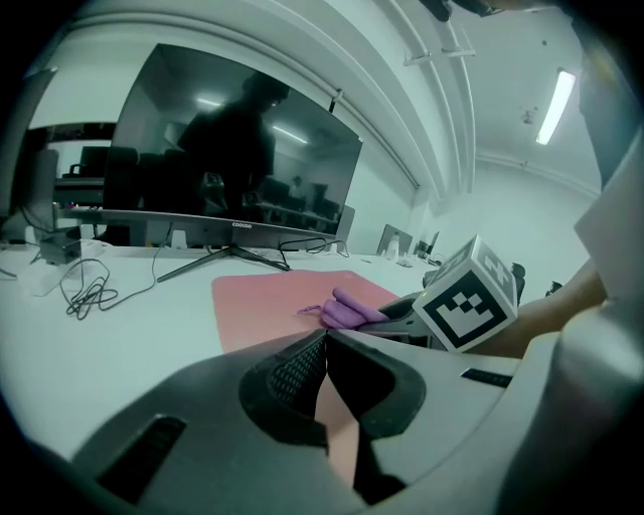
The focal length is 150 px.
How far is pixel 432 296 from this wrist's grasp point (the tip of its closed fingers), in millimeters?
82

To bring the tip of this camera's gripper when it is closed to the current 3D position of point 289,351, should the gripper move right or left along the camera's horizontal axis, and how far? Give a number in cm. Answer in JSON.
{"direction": "left", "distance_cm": 2.6}

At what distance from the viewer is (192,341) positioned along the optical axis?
0.133 metres

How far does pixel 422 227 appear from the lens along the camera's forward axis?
6.509 ft

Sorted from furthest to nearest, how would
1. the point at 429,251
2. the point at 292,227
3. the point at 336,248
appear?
the point at 429,251 > the point at 336,248 > the point at 292,227

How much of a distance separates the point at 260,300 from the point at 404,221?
2.169 metres

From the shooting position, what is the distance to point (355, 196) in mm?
1159

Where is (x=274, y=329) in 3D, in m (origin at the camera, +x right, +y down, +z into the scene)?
(-0.069, 0.103, 0.196)

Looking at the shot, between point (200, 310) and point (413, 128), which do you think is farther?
point (413, 128)

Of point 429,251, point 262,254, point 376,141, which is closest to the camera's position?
point 262,254

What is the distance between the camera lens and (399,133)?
0.999m

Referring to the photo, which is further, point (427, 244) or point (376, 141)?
point (427, 244)

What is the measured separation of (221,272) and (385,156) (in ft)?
5.189

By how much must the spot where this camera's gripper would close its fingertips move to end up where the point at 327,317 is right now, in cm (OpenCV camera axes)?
(-0.2, 4.0, 11.2)

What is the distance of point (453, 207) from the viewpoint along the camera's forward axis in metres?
2.233

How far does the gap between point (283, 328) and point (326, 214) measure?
353mm

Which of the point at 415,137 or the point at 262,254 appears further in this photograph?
the point at 415,137

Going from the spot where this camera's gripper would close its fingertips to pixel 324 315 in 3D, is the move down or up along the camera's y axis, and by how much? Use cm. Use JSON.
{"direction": "down", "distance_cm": 3.8}

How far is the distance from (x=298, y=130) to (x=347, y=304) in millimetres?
396

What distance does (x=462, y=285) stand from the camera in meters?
0.088

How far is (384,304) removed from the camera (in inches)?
14.02

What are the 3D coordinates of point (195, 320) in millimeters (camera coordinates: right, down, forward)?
(-176, 88, 163)

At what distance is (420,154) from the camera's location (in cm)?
125.1

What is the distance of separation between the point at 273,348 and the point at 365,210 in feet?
4.516

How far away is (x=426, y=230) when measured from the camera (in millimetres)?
2202

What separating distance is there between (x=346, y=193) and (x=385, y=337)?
0.437 metres

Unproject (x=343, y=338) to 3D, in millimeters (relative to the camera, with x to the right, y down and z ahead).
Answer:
(13, 53, 90)
